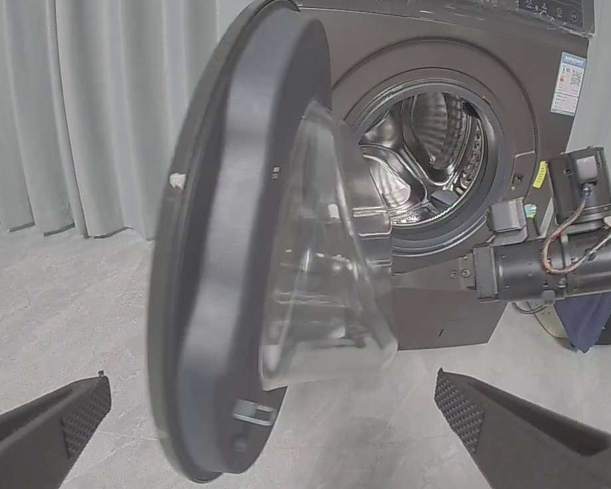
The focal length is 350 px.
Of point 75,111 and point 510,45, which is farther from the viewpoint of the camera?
point 75,111

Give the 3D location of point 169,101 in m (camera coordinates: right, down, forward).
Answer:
(-0.424, -0.447, 0.976)

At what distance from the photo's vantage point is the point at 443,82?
0.51 metres

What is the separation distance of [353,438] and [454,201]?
52.4 cm

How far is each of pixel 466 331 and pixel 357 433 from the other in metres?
0.36

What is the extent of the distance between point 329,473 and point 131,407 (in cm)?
41.0

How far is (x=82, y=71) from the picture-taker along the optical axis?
2.765 feet

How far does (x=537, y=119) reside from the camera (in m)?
0.55

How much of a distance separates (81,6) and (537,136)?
121.3 centimetres

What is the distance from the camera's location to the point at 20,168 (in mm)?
992

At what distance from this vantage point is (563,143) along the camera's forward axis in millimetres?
573

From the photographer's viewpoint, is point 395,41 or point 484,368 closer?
point 395,41

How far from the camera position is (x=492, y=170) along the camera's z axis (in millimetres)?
607

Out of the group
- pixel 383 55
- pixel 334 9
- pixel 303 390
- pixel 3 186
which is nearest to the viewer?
pixel 334 9

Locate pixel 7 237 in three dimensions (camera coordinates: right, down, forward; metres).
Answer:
(-1.155, 0.002, 1.069)

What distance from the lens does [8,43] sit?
726 mm

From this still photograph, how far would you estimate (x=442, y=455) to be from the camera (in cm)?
61.8

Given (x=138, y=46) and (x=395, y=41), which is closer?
(x=395, y=41)

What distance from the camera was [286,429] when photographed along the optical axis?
25.64 inches

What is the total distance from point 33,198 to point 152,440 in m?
0.96

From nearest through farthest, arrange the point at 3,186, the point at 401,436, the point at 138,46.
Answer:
the point at 401,436
the point at 138,46
the point at 3,186

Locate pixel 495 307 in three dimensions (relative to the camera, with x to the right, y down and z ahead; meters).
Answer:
(0.455, 0.156, 0.786)

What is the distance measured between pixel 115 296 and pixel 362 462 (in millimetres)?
761
